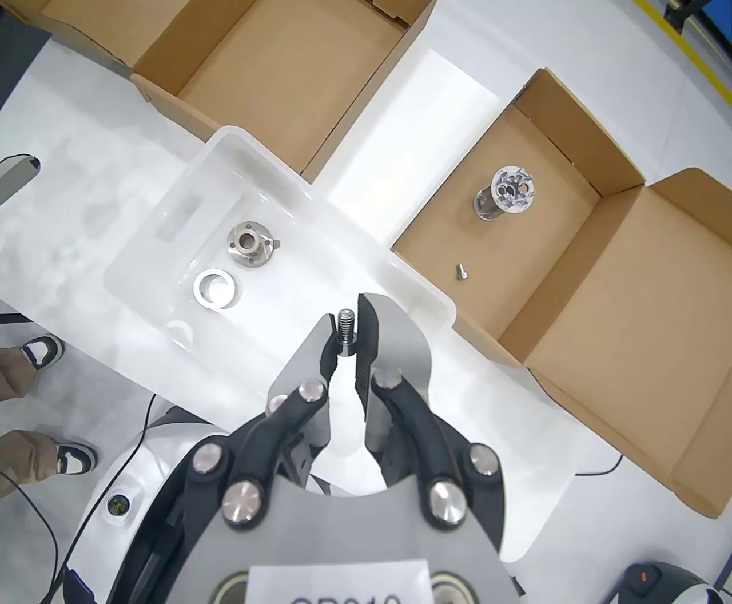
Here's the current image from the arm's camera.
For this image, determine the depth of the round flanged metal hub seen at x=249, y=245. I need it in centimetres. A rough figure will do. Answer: 34 cm.
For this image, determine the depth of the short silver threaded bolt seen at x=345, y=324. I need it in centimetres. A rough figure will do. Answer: 12 cm.
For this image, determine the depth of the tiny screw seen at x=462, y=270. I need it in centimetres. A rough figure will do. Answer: 38 cm.
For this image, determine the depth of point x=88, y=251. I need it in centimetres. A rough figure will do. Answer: 32 cm.
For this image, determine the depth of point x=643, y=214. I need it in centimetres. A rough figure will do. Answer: 34 cm.
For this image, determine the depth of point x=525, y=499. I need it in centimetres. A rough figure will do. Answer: 41 cm.
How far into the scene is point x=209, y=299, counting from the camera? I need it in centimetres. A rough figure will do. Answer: 34 cm.
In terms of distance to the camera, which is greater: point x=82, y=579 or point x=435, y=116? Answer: Point x=82, y=579.
